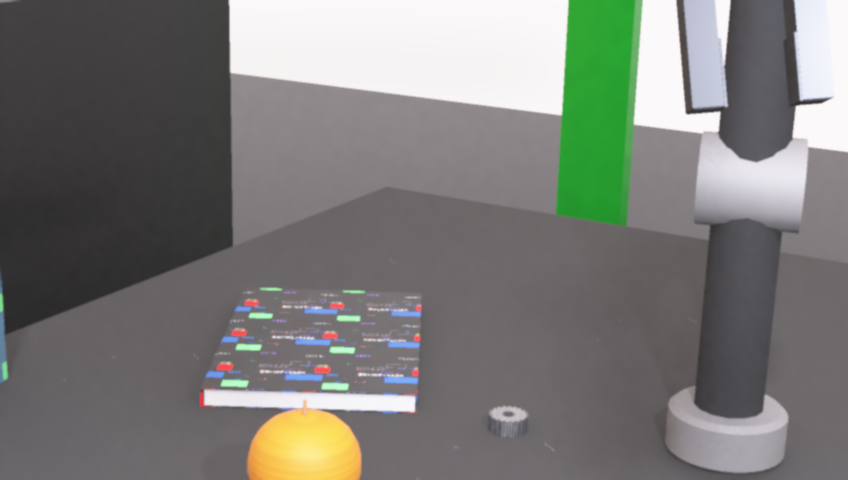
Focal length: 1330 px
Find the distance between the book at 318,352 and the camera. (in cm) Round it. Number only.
104
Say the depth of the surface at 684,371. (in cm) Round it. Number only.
106
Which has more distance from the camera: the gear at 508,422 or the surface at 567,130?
surface at 567,130
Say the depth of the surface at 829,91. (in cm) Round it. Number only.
45
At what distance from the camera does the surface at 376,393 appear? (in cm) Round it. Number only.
96
